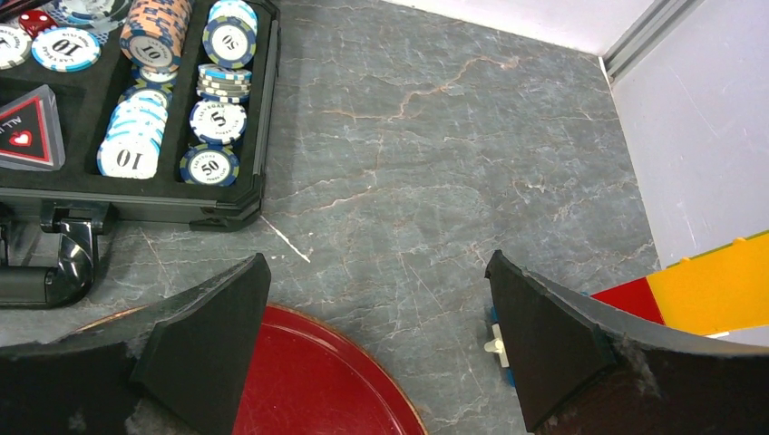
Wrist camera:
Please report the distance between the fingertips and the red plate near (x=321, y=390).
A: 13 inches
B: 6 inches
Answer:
B
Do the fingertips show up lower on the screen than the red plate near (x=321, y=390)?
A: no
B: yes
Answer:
A
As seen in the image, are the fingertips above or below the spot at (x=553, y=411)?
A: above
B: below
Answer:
A
